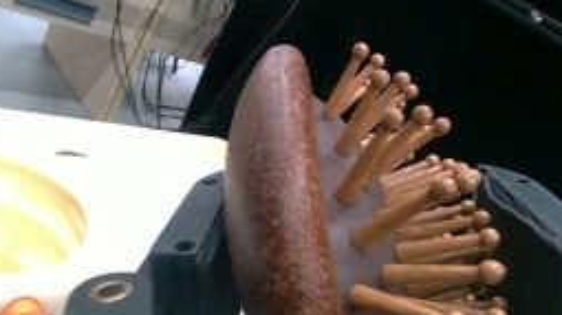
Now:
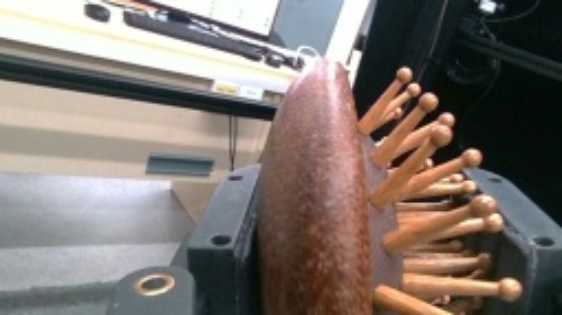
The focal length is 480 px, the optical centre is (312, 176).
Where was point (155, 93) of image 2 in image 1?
out of view
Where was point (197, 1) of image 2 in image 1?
out of view
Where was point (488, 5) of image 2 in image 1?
out of view
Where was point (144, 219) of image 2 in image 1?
[9, 66]
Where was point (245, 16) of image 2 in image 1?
out of view
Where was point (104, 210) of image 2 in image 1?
out of view
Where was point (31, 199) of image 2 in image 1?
out of view
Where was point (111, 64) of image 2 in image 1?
out of view
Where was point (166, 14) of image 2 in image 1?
out of view
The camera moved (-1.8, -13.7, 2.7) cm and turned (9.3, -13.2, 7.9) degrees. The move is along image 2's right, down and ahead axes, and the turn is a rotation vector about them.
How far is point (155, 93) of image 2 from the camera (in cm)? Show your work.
Same point in image 1: out of view, so can't triangulate
Depth ≈ 100.2 cm
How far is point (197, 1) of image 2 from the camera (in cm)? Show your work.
Same point in image 1: out of view, so can't triangulate
Depth ≈ 158.0 cm
